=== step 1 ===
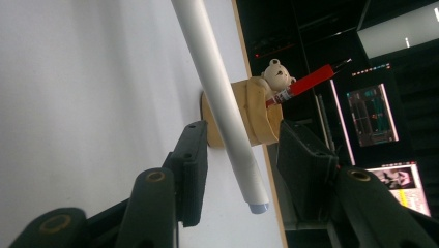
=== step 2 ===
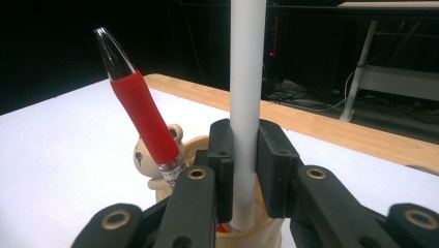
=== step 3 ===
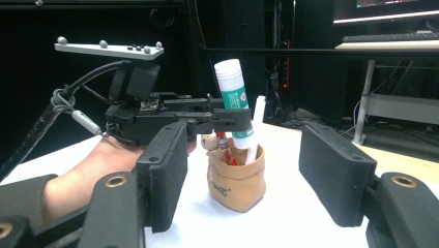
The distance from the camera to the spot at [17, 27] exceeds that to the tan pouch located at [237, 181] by 61.4 centimeters.
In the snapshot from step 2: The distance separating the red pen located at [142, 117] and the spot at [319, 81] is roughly 176.3 centimeters.
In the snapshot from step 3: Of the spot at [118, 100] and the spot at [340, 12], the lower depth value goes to the spot at [118, 100].
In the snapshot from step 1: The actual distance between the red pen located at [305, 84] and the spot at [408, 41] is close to 275.5 centimeters.
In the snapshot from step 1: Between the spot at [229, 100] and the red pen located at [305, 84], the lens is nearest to the spot at [229, 100].
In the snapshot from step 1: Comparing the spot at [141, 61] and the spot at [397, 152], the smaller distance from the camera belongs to the spot at [141, 61].
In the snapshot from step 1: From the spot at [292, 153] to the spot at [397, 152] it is 166.1 centimeters.
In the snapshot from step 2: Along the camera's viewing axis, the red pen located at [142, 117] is 8.5 centimeters out.
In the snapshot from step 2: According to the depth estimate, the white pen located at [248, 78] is 7.9 centimeters from the camera.
